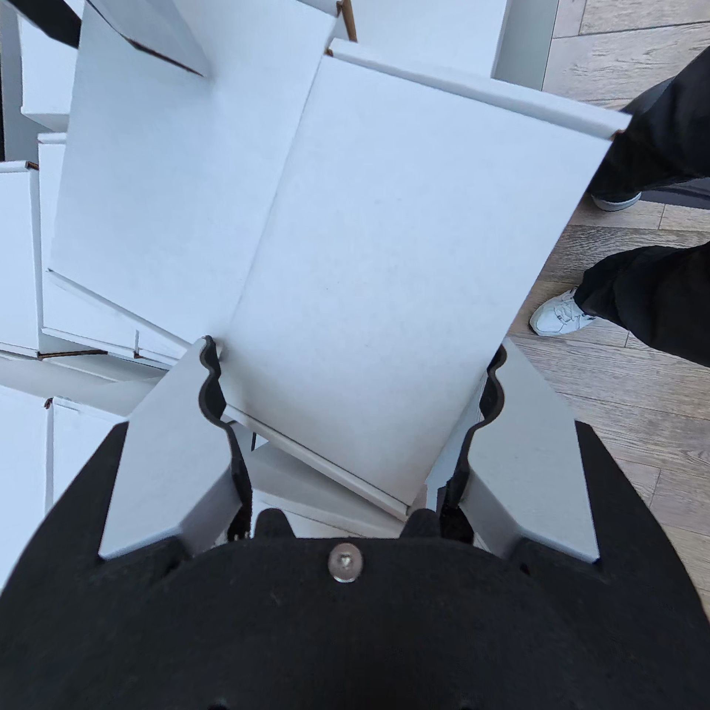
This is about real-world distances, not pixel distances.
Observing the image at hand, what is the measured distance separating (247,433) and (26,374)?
0.568ft

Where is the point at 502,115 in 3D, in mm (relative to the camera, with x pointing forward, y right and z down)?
(96, 47, -77)

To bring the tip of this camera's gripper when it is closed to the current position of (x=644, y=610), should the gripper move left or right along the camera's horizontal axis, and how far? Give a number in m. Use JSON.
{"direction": "right", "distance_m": 0.047}

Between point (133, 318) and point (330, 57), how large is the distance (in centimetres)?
13.9

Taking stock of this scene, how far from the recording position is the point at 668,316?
0.428 metres

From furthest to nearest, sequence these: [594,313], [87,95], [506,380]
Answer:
[594,313] → [87,95] → [506,380]

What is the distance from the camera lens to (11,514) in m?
0.199

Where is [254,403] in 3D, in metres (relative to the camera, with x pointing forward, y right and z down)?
(0.135, -0.045, 0.022)

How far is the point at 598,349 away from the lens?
2.926 feet

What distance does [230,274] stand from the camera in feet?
0.424

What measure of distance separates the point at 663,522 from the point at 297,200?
1335 mm

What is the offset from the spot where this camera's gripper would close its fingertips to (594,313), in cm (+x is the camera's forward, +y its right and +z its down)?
(56.4, 57.6, -8.7)

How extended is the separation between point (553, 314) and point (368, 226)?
924 millimetres

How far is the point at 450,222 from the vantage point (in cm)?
10.4

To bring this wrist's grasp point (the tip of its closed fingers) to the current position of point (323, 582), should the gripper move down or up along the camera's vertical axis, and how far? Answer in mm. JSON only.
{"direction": "down", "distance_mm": 51}

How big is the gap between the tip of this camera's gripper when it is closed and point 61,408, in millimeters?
179

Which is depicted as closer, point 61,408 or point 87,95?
point 87,95

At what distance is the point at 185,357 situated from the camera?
11.0cm

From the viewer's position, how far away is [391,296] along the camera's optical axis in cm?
11.3

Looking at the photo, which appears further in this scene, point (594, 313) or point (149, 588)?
point (594, 313)

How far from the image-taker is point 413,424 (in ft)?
0.385

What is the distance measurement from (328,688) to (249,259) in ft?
0.419

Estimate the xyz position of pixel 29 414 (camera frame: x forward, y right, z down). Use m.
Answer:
(0.184, -0.201, 0.037)

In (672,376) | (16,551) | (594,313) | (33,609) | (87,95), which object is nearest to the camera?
(33,609)

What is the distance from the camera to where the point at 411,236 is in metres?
0.108

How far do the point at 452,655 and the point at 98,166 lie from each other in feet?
0.674

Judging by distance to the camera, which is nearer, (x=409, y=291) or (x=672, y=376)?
(x=409, y=291)
